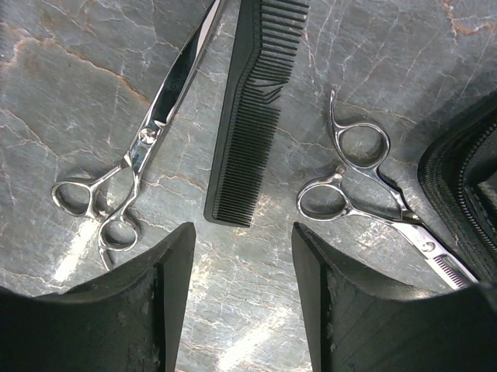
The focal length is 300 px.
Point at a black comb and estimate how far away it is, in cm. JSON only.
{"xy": [269, 26], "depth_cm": 13.0}
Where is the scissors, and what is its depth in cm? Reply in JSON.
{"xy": [409, 226], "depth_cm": 15.9}
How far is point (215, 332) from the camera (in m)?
0.215
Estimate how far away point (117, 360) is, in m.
0.065
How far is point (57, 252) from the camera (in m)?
0.197
